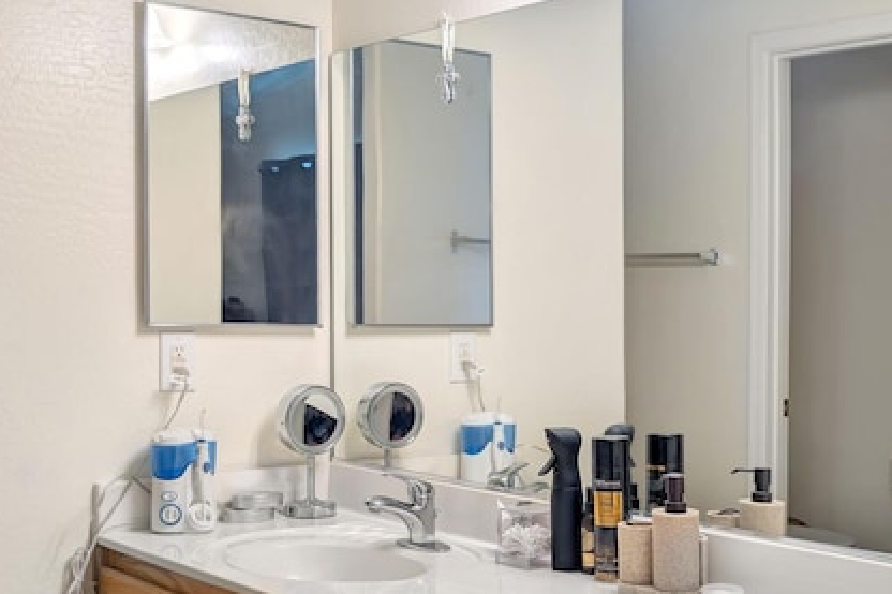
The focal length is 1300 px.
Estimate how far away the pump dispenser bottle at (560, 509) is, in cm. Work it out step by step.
Opposite edges: (562, 427), (565, 573)
Actual size ≈ 26.0 cm
Size in the image = √((565 - 562)² + (573 - 427)²) = 146 px
Depth = focal length × actual size / size in the image = 1300 × 26.0 / 146 = 231.5 cm
